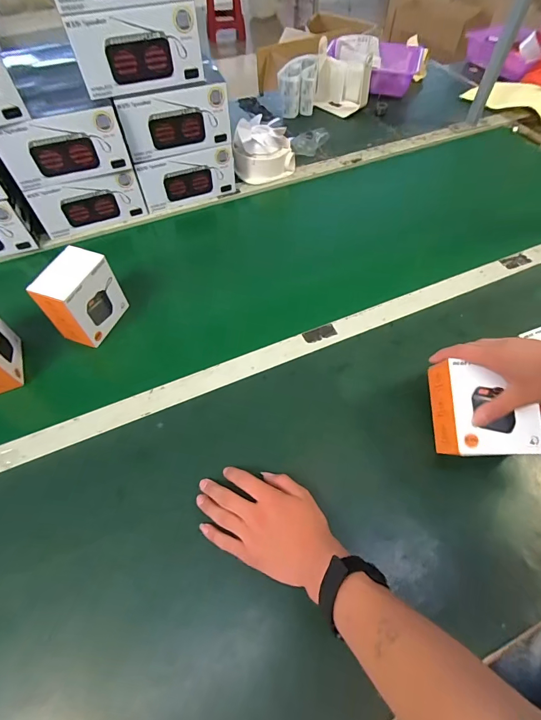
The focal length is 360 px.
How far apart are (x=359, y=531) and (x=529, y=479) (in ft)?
0.74

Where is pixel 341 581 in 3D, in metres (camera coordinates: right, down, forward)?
(0.062, 0.193, 0.314)

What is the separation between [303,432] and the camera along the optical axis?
487 mm

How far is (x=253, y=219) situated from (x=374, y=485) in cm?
61.5

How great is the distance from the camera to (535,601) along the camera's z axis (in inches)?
14.70

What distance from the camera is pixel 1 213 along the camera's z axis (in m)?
0.61

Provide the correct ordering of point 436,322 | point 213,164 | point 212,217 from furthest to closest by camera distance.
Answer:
1. point 212,217
2. point 213,164
3. point 436,322

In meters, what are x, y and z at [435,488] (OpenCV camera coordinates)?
(0.202, 0.157, 0.440)

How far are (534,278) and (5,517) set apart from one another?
0.86 metres

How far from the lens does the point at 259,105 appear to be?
0.99m

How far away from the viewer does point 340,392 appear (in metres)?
0.52

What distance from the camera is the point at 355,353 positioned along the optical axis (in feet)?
1.81

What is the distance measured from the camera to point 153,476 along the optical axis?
0.45 m

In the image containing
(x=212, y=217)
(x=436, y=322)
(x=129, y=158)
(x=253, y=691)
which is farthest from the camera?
(x=212, y=217)

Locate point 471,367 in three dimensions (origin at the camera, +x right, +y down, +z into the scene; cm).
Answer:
(23.8, 0.9, 42.4)

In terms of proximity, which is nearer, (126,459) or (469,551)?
(469,551)

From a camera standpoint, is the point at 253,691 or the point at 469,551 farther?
the point at 469,551

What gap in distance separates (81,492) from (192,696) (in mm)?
243

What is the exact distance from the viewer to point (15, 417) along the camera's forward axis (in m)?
0.54

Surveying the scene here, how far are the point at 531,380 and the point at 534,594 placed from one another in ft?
0.73

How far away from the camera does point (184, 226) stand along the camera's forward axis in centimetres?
77.9

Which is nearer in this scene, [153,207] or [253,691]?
[253,691]

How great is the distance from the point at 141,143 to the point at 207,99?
0.14m
